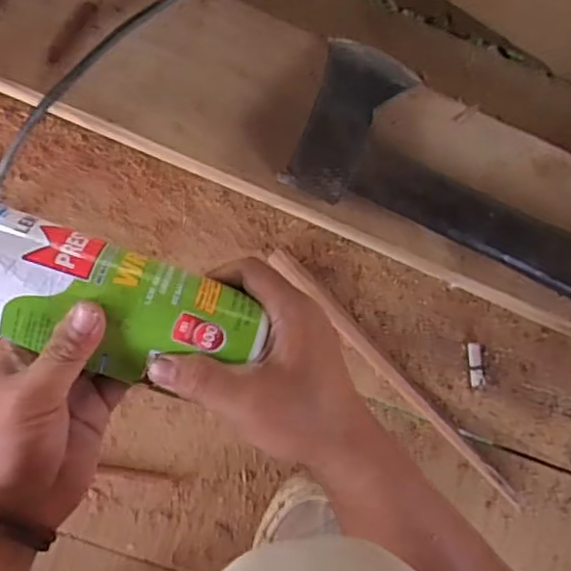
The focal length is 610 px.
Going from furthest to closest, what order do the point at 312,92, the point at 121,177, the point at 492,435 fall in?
the point at 492,435 → the point at 121,177 → the point at 312,92

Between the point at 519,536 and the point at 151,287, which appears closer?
the point at 151,287

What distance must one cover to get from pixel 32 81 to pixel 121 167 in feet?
0.348

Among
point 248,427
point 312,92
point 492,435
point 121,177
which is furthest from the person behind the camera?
point 492,435

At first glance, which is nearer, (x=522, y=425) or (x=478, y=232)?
(x=478, y=232)

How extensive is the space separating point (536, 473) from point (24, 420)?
0.445 meters

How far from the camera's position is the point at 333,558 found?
21.2cm

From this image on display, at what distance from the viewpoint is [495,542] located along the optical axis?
557mm

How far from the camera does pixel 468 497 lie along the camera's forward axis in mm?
555

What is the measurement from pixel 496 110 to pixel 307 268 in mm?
246

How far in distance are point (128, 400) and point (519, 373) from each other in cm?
34.9

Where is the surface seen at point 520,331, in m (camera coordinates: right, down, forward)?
(0.211, 0.041, 0.554)

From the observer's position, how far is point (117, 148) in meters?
0.510

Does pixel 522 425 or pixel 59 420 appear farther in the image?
pixel 522 425

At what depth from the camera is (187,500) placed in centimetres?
52.1

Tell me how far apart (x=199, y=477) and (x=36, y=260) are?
0.284m

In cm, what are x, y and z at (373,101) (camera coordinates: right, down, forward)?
(6.2, -13.1, 43.1)

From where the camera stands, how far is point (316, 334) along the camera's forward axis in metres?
0.334

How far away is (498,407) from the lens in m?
0.554

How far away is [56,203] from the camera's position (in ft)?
1.666

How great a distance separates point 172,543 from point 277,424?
10.50 inches

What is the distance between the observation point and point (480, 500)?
55.1 centimetres

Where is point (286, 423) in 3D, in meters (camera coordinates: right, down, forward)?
(0.000, 0.070, 0.316)
